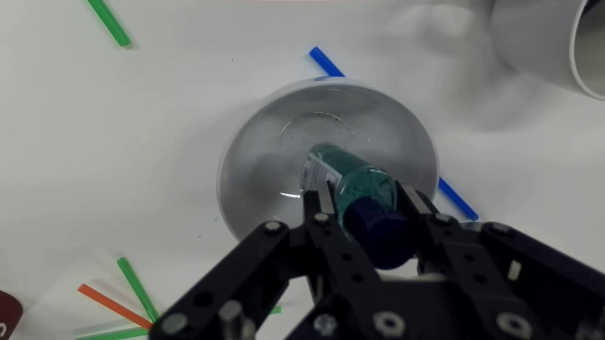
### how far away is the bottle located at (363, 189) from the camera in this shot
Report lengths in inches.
Approx. 6.4 in.

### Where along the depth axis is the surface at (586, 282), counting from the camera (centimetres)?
Approx. 9.5 cm.

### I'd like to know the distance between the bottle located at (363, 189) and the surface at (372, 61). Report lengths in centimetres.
Approx. 14.3 cm.

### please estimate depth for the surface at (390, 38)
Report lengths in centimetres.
Approx. 25.6 cm.

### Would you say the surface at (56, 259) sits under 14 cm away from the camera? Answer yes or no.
No.

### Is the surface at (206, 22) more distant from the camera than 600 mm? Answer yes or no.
No.

